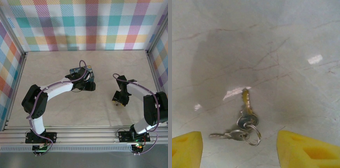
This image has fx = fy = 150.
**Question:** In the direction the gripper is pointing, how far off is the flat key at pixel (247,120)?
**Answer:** 1 cm

